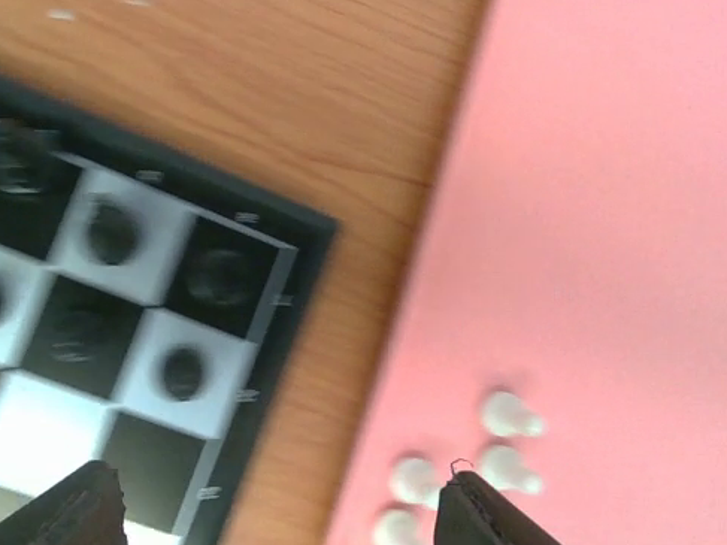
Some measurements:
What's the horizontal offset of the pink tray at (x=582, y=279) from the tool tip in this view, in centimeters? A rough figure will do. 11 cm to the right
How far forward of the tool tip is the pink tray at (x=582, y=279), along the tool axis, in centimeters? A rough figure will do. about 13 cm
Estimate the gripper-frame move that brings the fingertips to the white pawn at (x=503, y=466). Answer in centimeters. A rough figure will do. 8 cm to the right, 7 cm down, 9 cm forward
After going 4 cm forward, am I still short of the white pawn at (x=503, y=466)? yes
